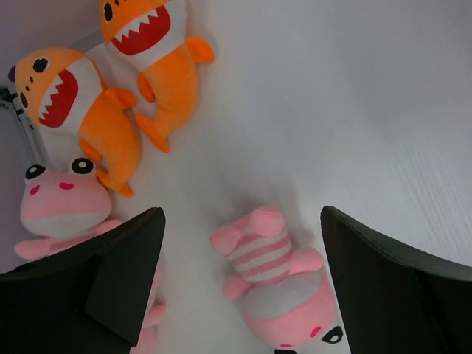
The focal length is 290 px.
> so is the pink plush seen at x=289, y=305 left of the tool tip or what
no
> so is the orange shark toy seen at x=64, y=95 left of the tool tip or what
yes
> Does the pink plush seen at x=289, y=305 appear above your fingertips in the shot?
no
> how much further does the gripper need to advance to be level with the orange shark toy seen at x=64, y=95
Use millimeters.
226
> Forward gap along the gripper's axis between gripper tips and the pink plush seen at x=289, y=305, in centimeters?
1.7
